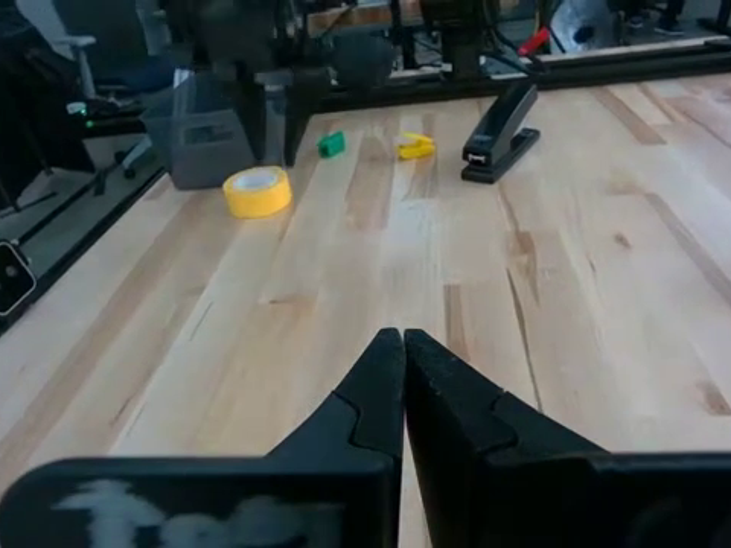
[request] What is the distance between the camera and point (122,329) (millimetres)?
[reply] 343 millimetres
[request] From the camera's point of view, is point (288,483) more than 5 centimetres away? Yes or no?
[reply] no
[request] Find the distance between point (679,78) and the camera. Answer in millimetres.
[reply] 617 millimetres
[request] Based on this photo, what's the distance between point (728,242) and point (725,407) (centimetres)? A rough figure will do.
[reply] 15 centimetres
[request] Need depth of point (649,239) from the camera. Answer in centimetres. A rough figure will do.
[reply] 35 centimetres
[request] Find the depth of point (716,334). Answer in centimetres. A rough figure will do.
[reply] 27 centimetres
